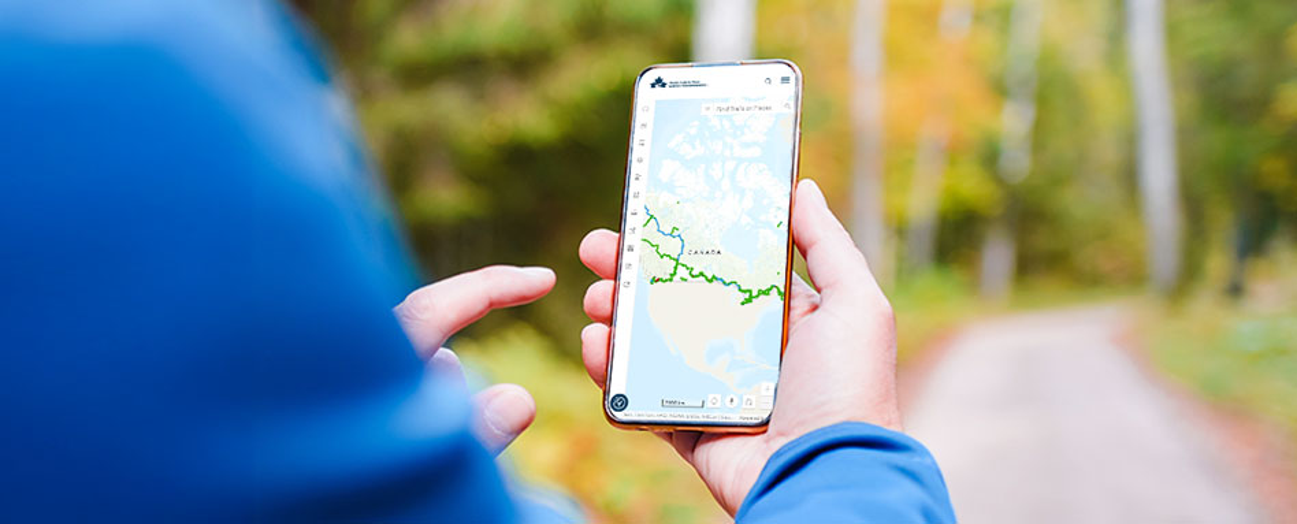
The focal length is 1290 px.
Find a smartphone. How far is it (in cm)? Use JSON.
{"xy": [705, 246], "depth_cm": 55.3}
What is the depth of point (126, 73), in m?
0.287
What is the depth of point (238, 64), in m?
0.297
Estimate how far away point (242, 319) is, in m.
0.288
